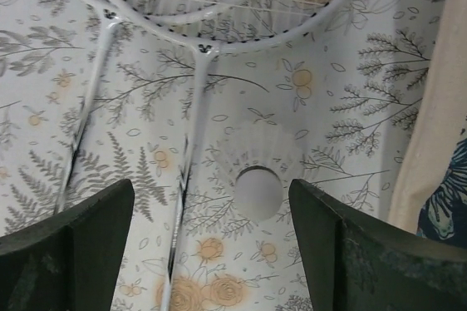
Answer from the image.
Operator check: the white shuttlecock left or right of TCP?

right

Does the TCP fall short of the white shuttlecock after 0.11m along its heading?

No

